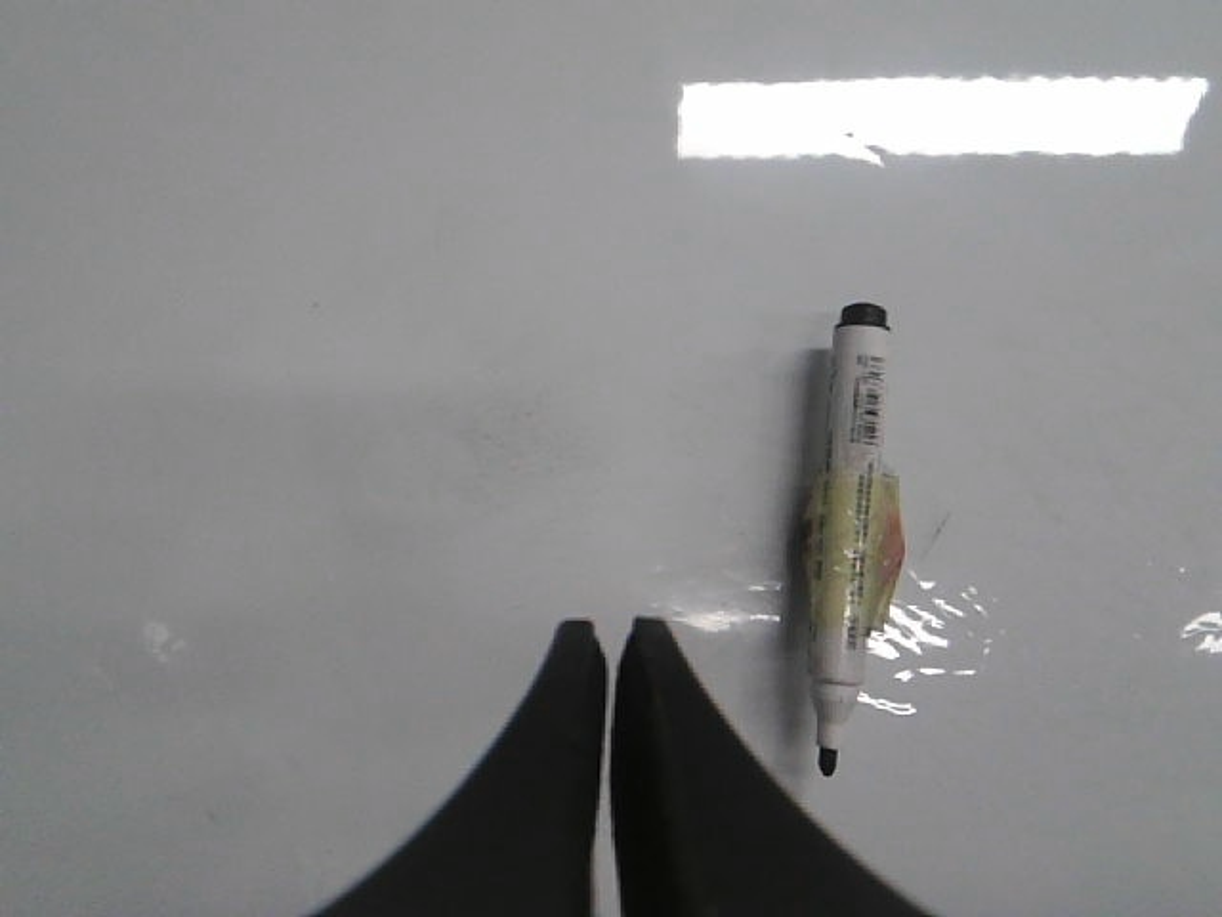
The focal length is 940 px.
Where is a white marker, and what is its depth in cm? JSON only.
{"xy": [854, 558], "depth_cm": 25.1}
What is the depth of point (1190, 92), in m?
0.30
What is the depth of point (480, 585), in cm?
27.7
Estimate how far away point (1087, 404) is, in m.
0.29
